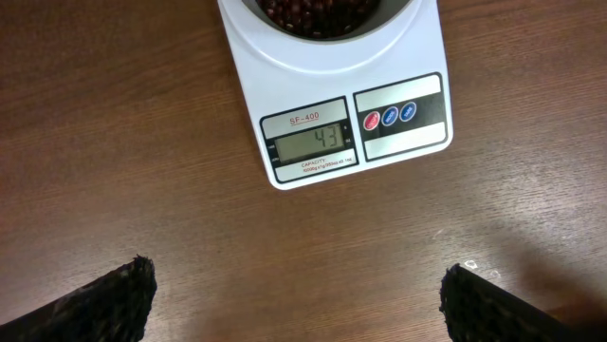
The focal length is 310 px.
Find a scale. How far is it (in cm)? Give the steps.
Pixel: (322, 85)
Opposite edges: (245, 97), (443, 47)
Apparent span = √((443 - 245)² + (97 - 47)²) = 204 px
Real span ≈ 15.2 cm
Depth = focal length × real span / apparent span = 310 × 15.2 / 204 = 23.1 cm
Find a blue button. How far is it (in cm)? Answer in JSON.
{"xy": [406, 112], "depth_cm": 23.9}
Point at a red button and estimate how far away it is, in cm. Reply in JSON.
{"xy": [373, 121], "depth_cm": 23.9}
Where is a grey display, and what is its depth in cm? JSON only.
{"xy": [308, 145], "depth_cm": 24.3}
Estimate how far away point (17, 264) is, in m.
0.277
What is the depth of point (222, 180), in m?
0.266
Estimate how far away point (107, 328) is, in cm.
7.6
